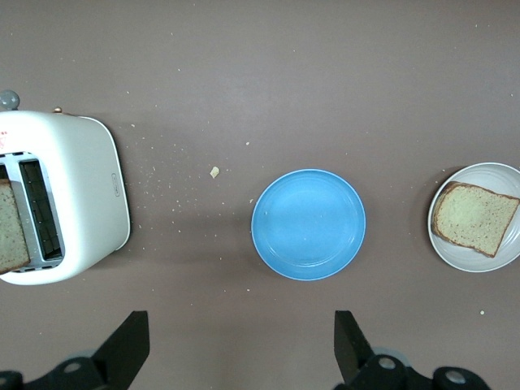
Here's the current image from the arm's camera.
<question>If the blue plate seen at column 309, row 221 stays put, which way does the toaster go to reach it, right or left?</question>
<answer>Right</answer>
<question>Thinking about the blue plate seen at column 309, row 221, would the toaster need to go farther away from the camera or closer to the camera to end up in the same spot?</question>
<answer>Farther</answer>
<question>Gripper should approach the toaster. Up or down in the image?</question>
<answer>Up</answer>
